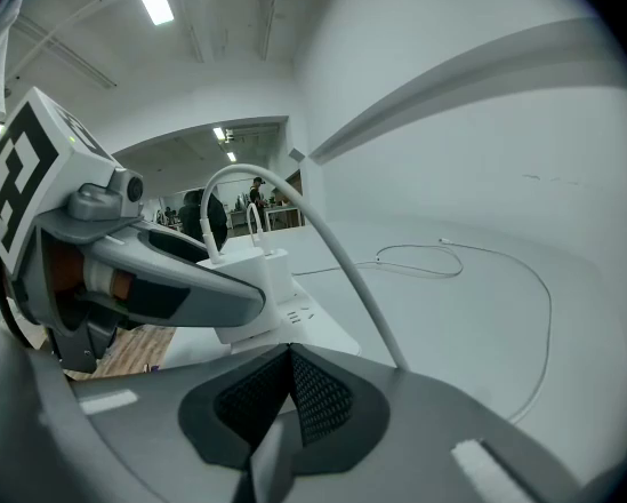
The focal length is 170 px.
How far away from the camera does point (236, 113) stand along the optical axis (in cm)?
194.4

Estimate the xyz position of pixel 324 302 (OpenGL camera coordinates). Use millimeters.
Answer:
(16, -68, -223)

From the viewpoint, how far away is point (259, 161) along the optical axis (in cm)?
488.1

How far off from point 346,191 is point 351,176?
201mm

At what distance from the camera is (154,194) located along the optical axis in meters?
3.90

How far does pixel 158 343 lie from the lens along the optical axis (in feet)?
2.92

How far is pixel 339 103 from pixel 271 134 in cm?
418.3

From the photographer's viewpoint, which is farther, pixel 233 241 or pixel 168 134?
pixel 168 134

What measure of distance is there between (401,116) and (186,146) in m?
5.77

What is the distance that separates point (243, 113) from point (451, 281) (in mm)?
2927

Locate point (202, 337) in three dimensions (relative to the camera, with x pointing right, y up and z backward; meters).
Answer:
(-0.129, -0.102, -0.163)

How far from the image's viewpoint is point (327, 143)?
1842mm

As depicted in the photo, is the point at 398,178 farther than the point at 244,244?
Yes

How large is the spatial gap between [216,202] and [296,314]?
6.662ft

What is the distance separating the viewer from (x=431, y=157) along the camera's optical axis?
857mm

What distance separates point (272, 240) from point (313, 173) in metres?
2.21

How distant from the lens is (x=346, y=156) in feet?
5.75

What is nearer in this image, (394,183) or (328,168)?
(394,183)

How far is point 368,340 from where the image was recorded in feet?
0.51

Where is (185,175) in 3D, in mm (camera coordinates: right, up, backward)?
(-3805, 2378, -4152)

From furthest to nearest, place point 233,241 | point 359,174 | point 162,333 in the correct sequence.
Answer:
point 359,174, point 162,333, point 233,241

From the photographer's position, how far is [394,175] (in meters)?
1.18

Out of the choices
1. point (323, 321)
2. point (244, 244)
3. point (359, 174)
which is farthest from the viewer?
point (359, 174)
